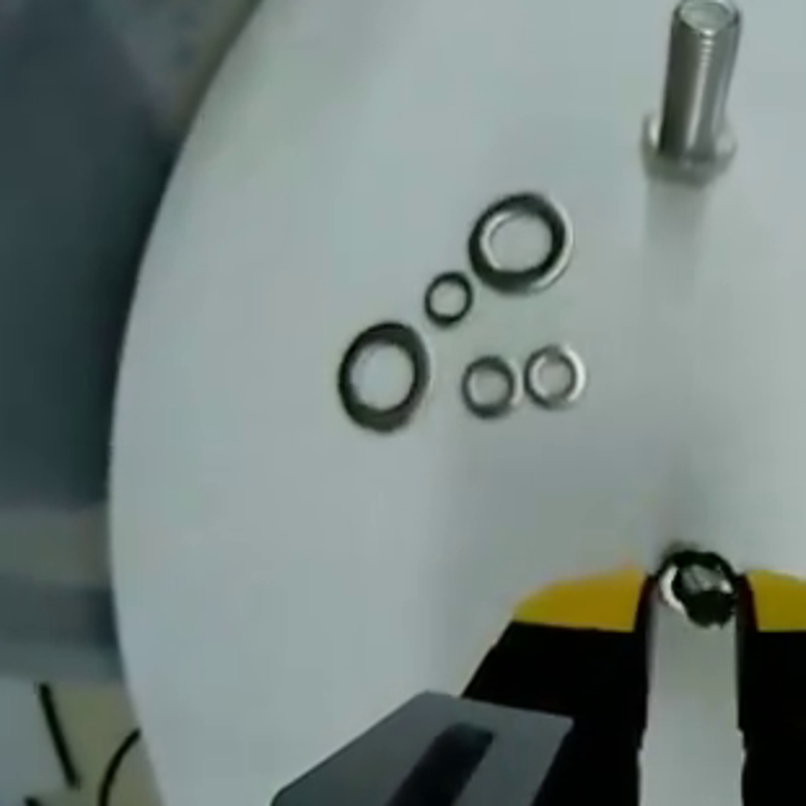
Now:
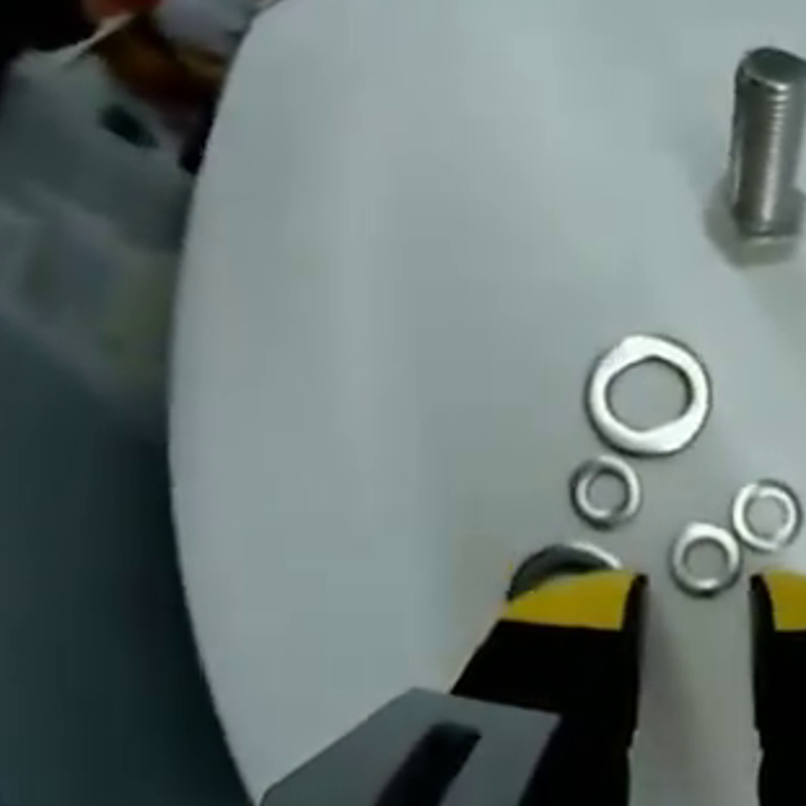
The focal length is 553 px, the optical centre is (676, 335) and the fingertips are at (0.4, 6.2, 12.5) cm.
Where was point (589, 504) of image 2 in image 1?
[438, 303]
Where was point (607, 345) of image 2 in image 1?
[514, 193]
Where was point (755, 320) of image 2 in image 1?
[639, 222]
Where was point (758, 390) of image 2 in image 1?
[608, 276]
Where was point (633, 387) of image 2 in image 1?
[516, 232]
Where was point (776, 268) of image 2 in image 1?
[682, 190]
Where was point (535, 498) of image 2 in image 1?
[404, 282]
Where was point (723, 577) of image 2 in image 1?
[500, 404]
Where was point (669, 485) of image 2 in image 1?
[500, 315]
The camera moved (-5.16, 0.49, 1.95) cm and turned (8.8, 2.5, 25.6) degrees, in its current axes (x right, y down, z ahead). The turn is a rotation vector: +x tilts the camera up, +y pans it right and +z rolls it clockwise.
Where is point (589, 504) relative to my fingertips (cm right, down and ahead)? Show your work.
Same point in image 1: (438, 303)
Lens distortion: too large to triangulate
Depth ≈ 13.9 cm
Right of the camera ≈ -2.3 cm
Down from the camera ≈ 4.4 cm
From the fingertips = (right, down, depth) - fingertips = (-2.3, 4.4, 13.9) - (0.4, 6.2, 12.5) = (-2.7, -1.8, 1.4) cm
Would the fingertips close on that exact spot? maybe
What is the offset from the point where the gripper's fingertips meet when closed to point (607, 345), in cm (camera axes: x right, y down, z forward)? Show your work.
Same point in image 1: (514, 193)
Lens distortion: too large to triangulate
Depth ≈ 15.9 cm
Right of the camera = (x - centre x) × depth / focal length = (607 - 676) × 15.9 / 553 = -2.0 cm
Down from the camera = (y - centre y) × depth / focal length = (345 - 335) × 15.9 / 553 = 0.3 cm
From the fingertips = (right, down, depth) - fingertips = (-2.0, 0.3, 15.9) - (0.4, 6.2, 12.5) = (-2.4, -5.9, 3.4) cm
Would the fingertips close on that exact spot? no
